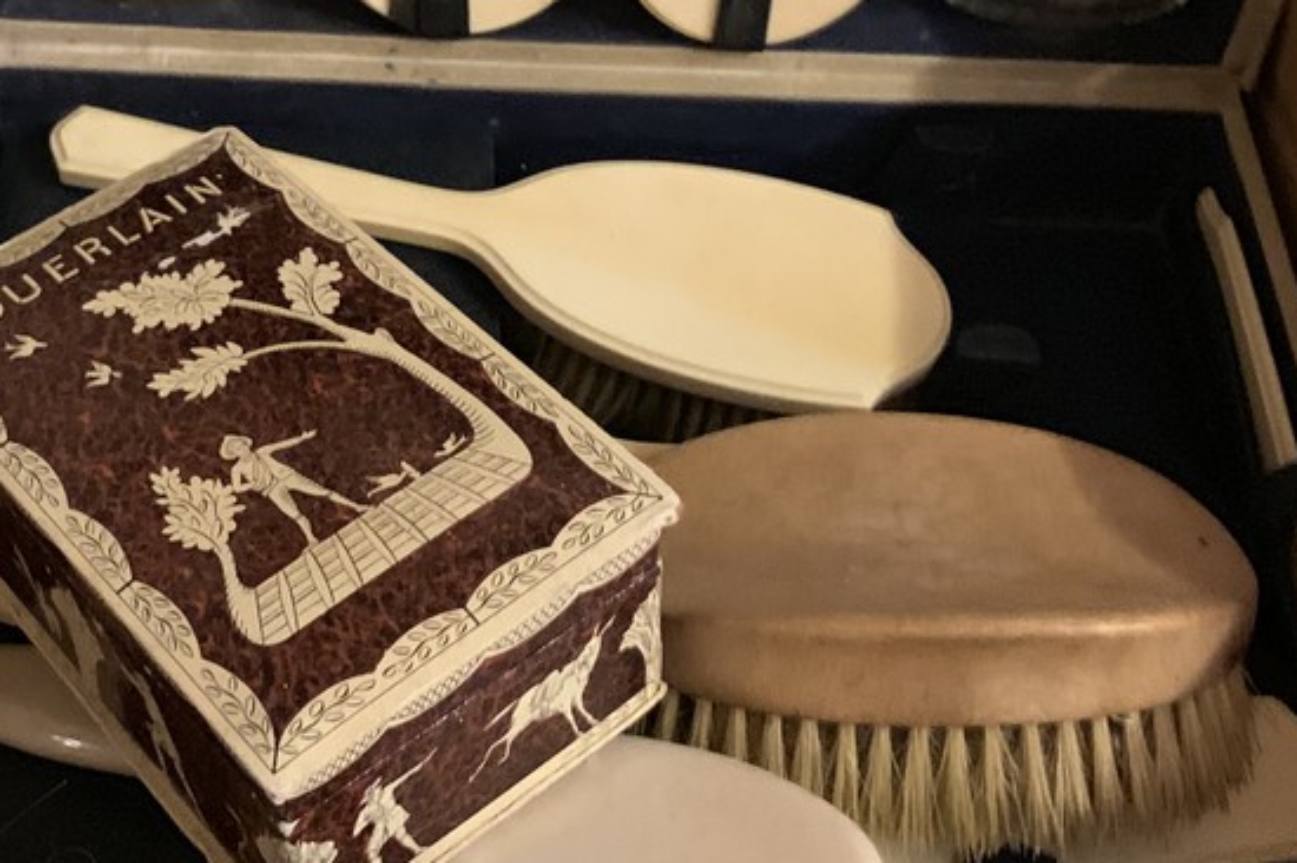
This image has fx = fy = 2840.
Planning a pinch grasp on the brown decorative box seen at [281, 522]: how wide is it in meters?
Answer: 0.107m.
What's the overall length of the brown decorative box seen at [281, 522] in meters?
Answer: 0.152m.
